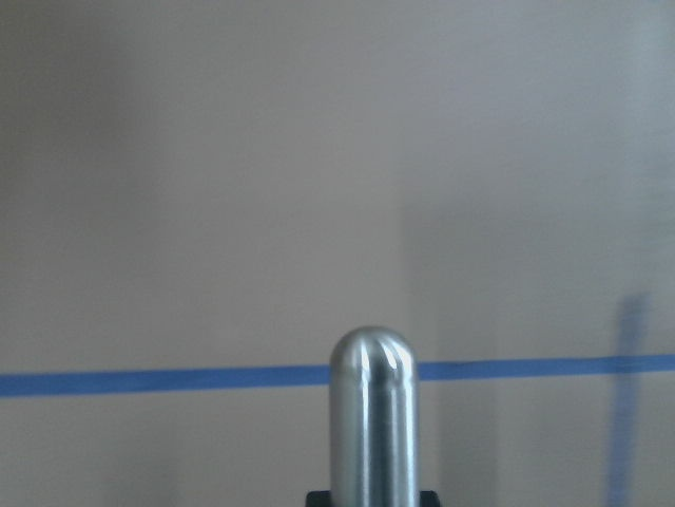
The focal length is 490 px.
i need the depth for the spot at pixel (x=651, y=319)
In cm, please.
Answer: about 29.1 cm
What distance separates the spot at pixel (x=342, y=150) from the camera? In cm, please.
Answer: about 24.8 cm
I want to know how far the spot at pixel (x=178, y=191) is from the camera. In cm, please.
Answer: about 22.9 cm
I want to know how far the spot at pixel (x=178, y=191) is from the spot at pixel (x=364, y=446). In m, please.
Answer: about 0.145 m
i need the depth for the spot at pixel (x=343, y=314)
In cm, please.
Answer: about 24.8 cm
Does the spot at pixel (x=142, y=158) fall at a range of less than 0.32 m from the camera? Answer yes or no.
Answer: yes
